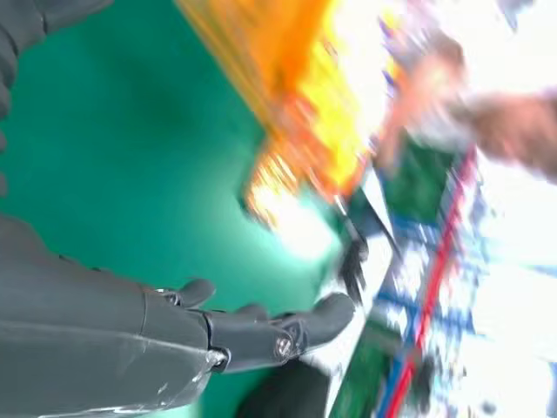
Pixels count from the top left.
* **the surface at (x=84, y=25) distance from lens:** 0.284m
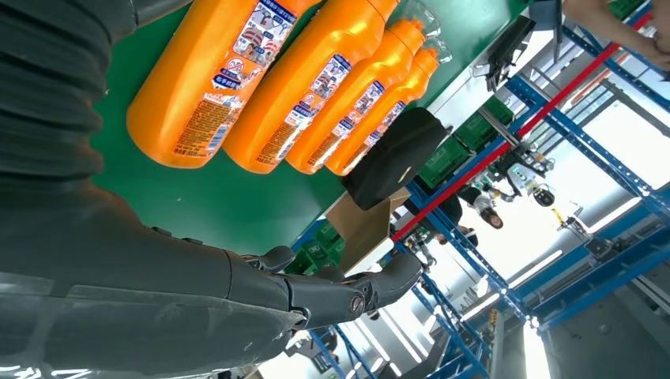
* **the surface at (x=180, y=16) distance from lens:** 0.297m
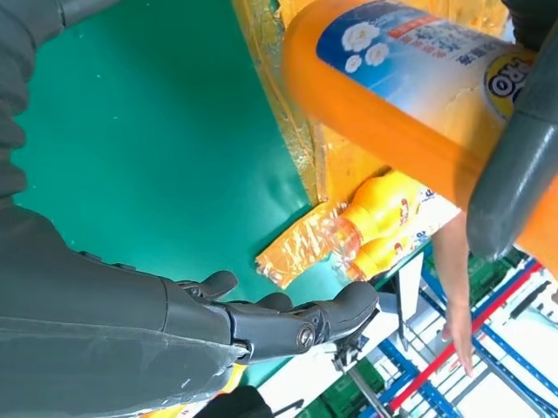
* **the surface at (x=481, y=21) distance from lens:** 0.449m
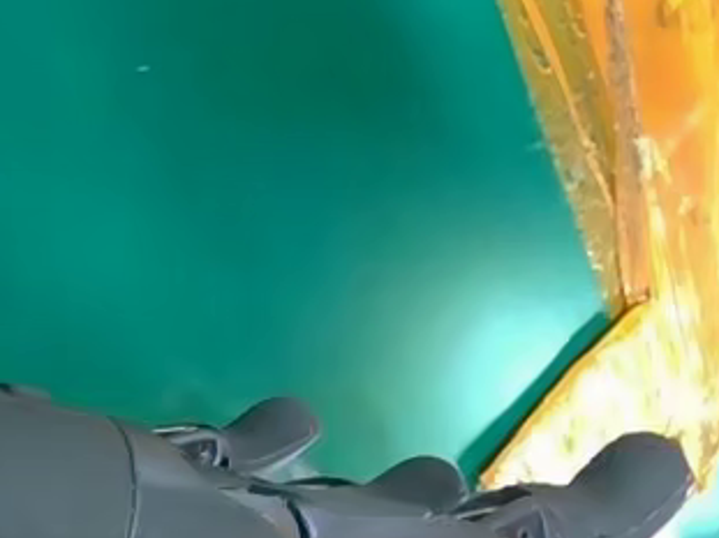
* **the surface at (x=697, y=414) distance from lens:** 0.590m
